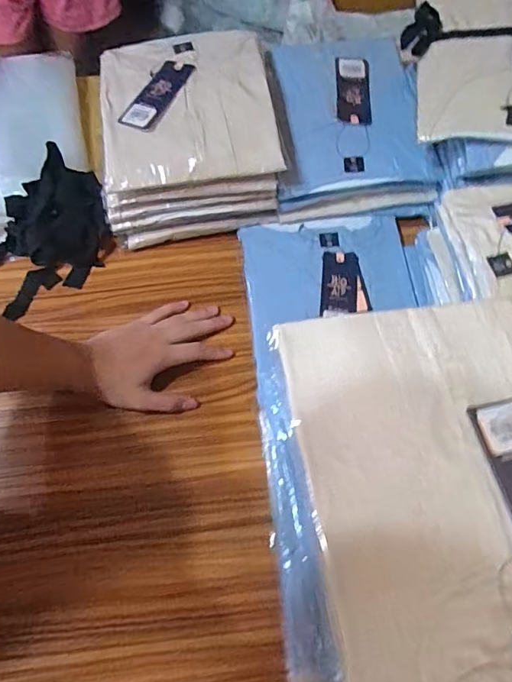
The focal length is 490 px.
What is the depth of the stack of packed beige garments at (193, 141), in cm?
66.2
